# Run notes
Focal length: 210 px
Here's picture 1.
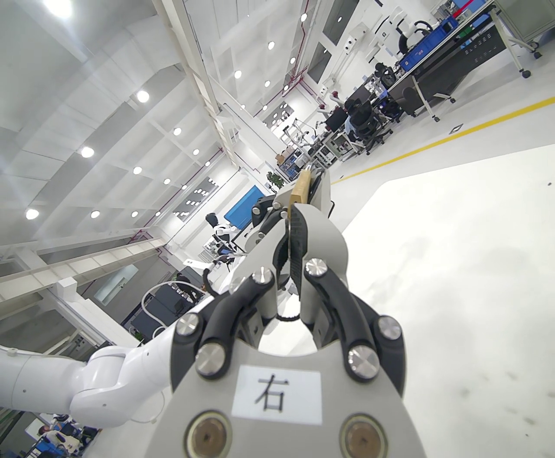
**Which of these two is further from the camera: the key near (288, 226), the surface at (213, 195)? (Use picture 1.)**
The surface at (213, 195).

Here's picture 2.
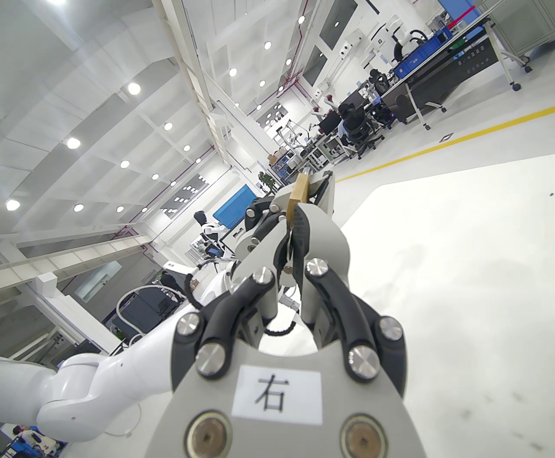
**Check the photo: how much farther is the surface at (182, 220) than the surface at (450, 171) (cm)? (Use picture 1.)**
545.3 cm.

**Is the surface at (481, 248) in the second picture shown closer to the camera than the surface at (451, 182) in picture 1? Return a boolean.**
True

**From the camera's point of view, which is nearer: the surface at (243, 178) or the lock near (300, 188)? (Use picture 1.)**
The lock near (300, 188).

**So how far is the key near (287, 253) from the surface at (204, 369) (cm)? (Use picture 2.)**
7.0 cm.

